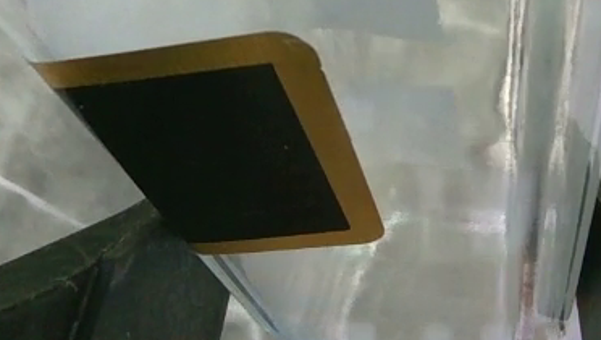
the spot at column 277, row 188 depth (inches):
3.5
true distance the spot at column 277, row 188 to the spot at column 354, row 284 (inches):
1.1
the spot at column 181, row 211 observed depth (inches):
3.7
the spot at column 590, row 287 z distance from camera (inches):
4.4
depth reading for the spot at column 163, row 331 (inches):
4.3
